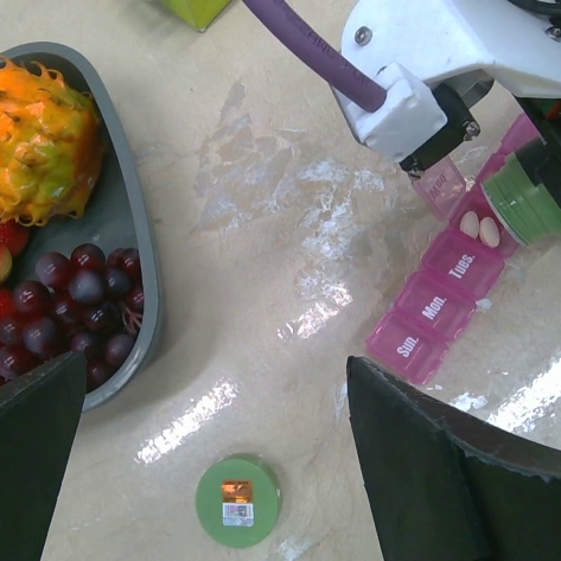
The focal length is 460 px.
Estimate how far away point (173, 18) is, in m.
0.368
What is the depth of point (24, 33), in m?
0.403
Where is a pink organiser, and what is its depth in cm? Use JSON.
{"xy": [410, 340], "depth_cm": 25.7}
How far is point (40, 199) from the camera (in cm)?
28.4
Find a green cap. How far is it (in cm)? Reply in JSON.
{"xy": [238, 501], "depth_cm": 26.5}
